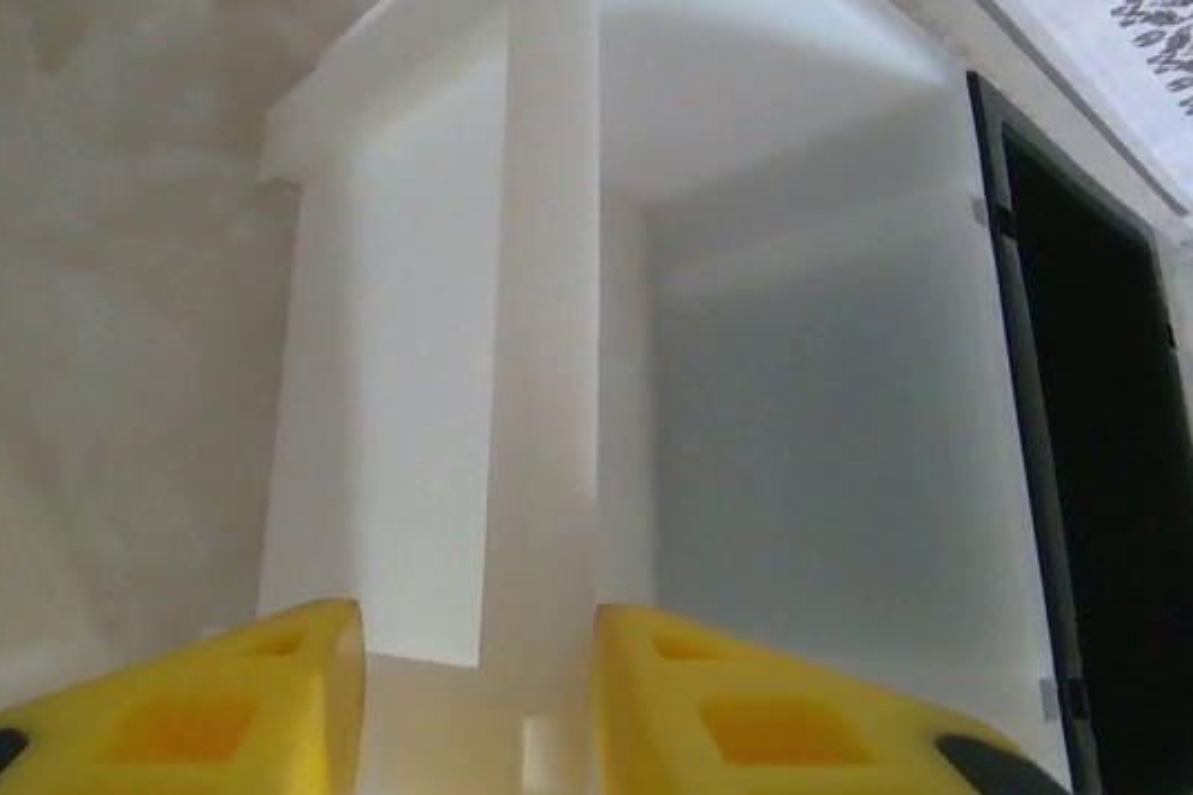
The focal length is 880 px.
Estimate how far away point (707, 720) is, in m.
0.068
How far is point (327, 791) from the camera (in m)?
0.074
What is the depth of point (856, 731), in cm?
6.5
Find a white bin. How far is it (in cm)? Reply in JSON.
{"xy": [647, 331], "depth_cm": 22.0}
